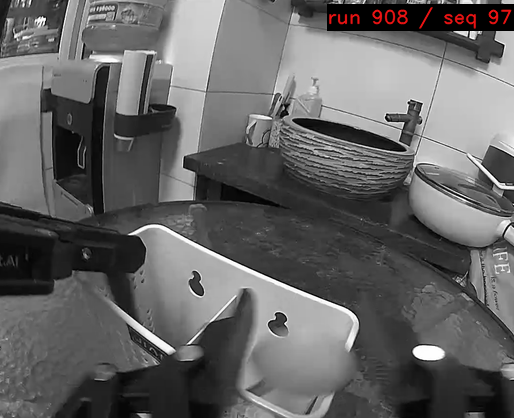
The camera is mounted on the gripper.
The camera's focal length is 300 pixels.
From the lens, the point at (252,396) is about 96 millimetres away.
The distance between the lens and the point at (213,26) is 751 millimetres.
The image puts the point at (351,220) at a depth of 640 millimetres.
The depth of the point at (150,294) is 197 millimetres.
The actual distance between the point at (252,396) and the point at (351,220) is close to 586 millimetres.
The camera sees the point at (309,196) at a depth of 704 millimetres.
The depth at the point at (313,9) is 926 millimetres.
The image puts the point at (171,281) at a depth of 198 millimetres.
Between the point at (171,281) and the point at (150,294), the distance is 19 millimetres.
